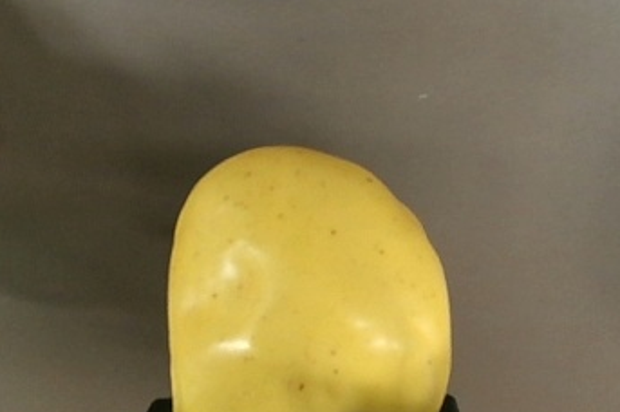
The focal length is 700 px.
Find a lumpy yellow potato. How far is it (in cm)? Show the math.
Location: (311, 302)
Edge pixels: (170, 348), (449, 348)
Size in pixels = 449 − 170 = 279 px
Real size ≈ 5.8 cm
Depth = focal length × real size / size in pixels = 700 × 5.8 / 279 = 14.6 cm
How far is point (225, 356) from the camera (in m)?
0.138
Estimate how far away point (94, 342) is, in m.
0.389
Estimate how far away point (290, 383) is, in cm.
13.7
